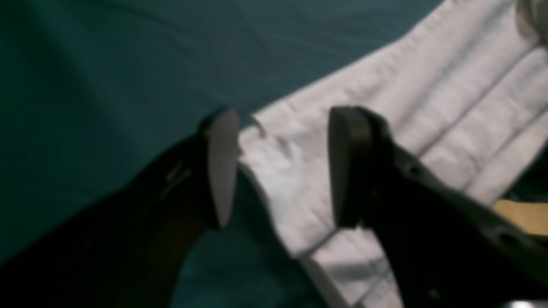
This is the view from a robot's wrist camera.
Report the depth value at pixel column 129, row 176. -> 19.9 cm
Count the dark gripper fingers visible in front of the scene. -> There are two dark gripper fingers.
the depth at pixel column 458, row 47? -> 26.5 cm
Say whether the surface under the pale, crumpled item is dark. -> Yes, the surface beneath it is dark.
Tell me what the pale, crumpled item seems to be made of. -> It seems to be made of soft fabric.
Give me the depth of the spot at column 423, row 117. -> 24.4 cm
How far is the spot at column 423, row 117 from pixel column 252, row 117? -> 15.1 cm
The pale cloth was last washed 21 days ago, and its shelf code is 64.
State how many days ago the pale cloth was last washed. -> 21 days ago
